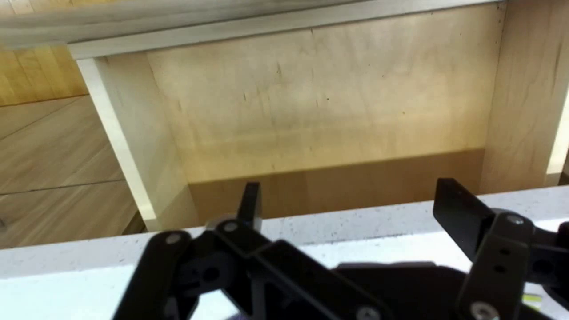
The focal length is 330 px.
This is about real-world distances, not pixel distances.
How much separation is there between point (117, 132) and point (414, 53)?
288 millimetres

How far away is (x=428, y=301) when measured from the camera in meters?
0.08

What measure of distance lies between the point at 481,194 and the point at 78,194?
482 mm

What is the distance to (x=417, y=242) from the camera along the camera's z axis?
0.769 ft

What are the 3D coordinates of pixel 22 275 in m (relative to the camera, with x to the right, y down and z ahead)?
(-0.190, 0.083, 0.236)

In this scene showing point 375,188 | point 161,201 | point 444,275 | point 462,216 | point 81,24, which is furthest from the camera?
point 375,188

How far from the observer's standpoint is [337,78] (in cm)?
34.3

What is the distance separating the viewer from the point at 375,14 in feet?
0.73

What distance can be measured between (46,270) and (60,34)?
0.17 meters

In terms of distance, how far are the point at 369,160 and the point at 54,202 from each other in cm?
37.3

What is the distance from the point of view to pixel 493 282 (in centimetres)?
8.0

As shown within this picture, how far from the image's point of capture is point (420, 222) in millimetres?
239

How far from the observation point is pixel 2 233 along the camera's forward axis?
0.34 meters

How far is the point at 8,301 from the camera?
249 millimetres

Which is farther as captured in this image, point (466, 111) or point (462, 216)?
point (466, 111)

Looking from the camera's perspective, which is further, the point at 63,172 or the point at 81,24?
the point at 63,172

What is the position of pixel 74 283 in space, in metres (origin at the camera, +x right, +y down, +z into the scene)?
(-0.154, 0.090, 0.237)

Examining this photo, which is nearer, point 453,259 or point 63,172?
point 453,259

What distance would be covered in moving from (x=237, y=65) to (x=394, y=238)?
0.754 ft

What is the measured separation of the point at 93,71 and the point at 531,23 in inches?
13.88

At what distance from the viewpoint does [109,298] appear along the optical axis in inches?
9.73

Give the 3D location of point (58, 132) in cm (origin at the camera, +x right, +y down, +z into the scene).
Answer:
(-44.0, -5.4, 63.0)

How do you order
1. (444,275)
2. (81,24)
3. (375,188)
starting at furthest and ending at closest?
(375,188) > (81,24) > (444,275)
